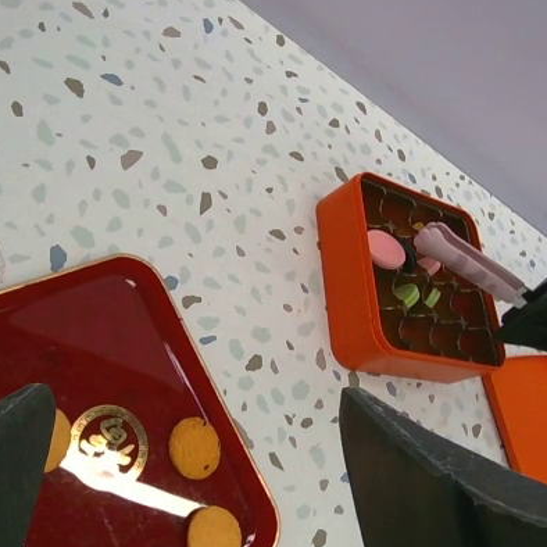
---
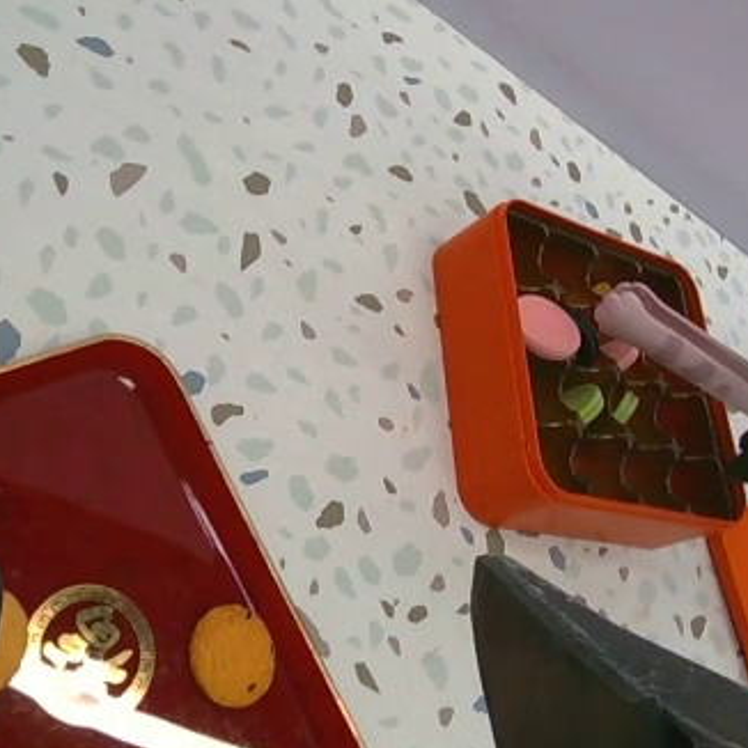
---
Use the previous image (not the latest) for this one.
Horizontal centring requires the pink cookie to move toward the left.
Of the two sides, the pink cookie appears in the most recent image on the right.
